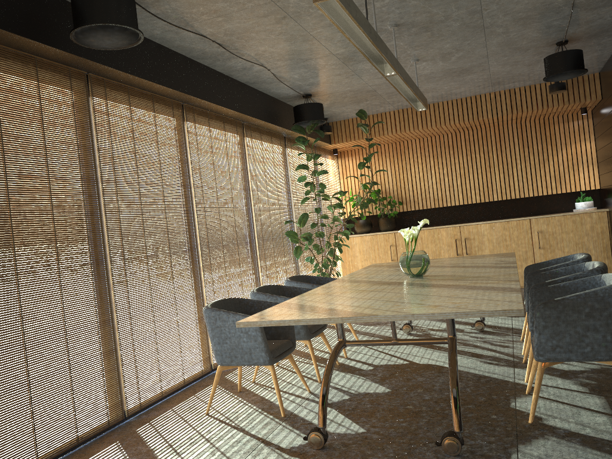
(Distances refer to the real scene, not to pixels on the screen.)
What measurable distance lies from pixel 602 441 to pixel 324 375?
5.87ft

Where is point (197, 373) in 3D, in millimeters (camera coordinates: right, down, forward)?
(-1168, 1555, 5709)

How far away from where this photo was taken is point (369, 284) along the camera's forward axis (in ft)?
16.0

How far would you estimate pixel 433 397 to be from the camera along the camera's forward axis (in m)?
4.38

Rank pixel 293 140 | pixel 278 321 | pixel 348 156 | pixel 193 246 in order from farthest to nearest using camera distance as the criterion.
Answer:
pixel 348 156 > pixel 293 140 > pixel 193 246 > pixel 278 321

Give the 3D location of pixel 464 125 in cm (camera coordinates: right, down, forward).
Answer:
(289, -190, 965)

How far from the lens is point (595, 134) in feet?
31.2

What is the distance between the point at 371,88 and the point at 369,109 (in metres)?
1.48

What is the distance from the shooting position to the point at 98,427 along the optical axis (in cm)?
433

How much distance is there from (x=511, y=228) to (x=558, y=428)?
21.6ft

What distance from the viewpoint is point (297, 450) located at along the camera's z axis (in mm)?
3628

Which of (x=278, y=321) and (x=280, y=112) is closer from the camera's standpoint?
(x=278, y=321)

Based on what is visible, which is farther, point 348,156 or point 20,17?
point 348,156

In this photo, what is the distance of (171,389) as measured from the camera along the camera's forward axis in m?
5.26

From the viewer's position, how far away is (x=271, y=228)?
25.8 feet

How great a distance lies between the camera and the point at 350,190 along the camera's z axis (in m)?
11.3

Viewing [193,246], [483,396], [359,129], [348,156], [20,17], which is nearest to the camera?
[20,17]

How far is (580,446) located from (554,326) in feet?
2.46

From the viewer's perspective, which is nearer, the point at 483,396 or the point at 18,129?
the point at 18,129

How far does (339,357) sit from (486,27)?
13.2 feet

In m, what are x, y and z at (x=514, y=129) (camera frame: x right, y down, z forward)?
(3.98, -1.90, 10.10)

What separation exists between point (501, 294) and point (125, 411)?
3.32 metres

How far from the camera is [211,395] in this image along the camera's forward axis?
460cm
